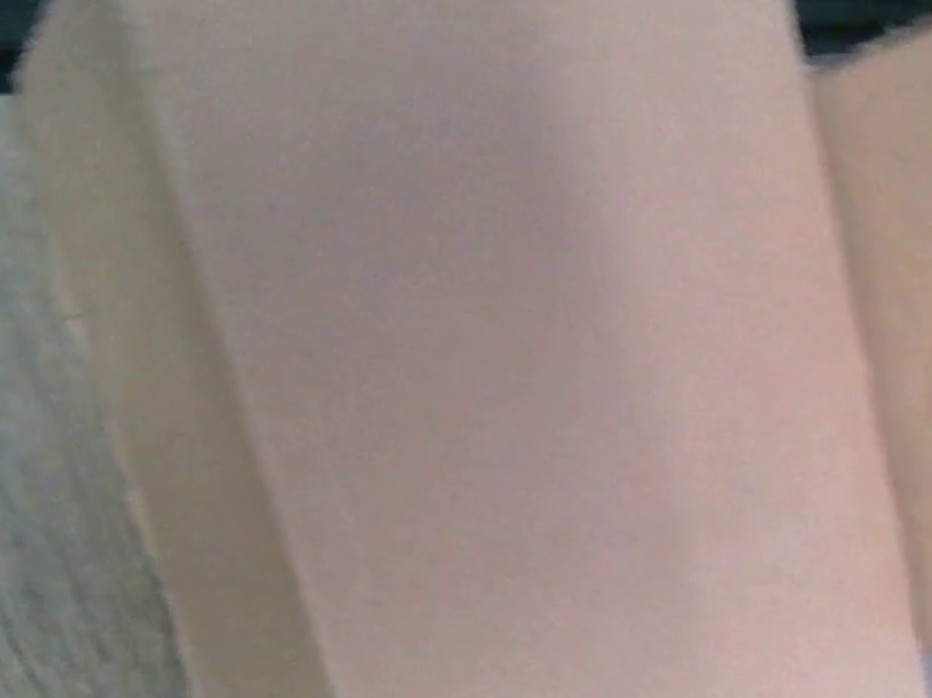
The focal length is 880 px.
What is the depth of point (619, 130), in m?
0.199
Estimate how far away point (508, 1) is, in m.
0.181
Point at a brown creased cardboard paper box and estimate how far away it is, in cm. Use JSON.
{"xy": [452, 276], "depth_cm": 16.9}
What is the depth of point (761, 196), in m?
0.231
